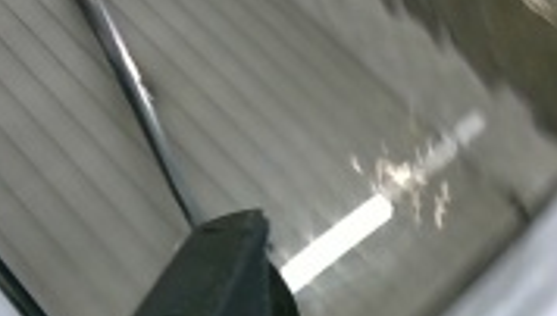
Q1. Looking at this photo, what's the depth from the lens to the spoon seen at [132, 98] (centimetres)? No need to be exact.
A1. The spoon seen at [132, 98] sits about 25 centimetres away.

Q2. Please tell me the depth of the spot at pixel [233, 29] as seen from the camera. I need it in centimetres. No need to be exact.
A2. Somewhere near 27 centimetres.

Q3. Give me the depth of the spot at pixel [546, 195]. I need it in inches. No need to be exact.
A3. The depth is 10 inches.

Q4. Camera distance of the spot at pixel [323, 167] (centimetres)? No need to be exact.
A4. The spot at pixel [323, 167] sits about 24 centimetres away.

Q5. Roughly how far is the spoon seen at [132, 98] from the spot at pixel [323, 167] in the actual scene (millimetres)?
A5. Best guess: 71 millimetres.

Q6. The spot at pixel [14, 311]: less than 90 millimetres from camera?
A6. No

